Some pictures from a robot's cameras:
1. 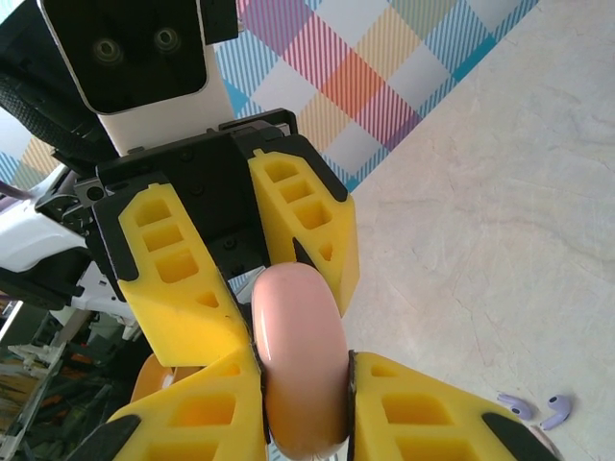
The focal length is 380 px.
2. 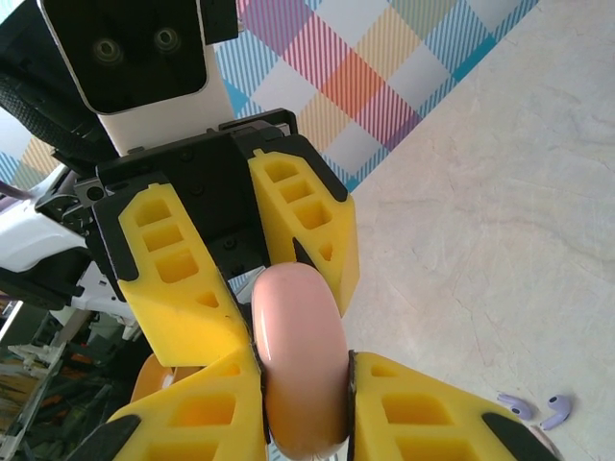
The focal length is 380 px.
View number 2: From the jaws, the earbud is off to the right as seen in the photo.
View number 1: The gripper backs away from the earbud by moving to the left.
